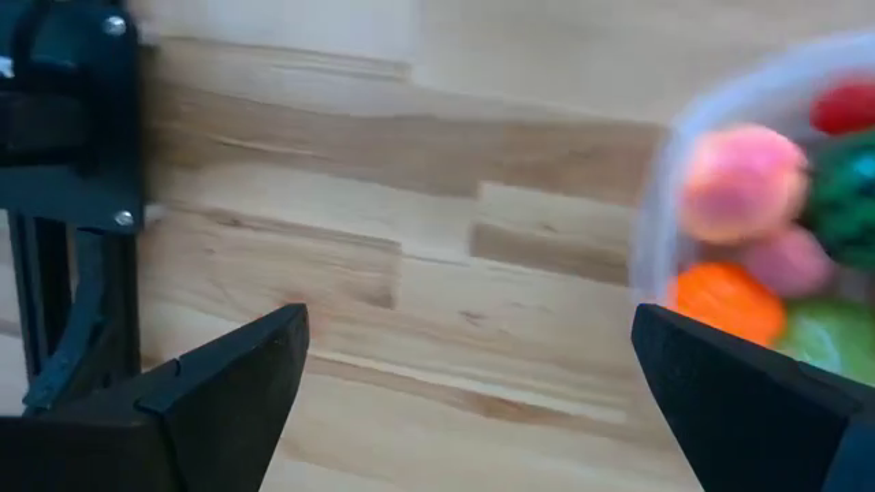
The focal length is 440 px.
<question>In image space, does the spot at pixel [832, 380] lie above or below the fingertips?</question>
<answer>Below</answer>
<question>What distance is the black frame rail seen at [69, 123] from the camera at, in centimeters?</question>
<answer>Roughly 23.4 cm</answer>
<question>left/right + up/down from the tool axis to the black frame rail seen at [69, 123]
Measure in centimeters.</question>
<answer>Left 20.9 cm, up 3.9 cm</answer>
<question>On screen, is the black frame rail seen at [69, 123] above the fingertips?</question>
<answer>Yes</answer>
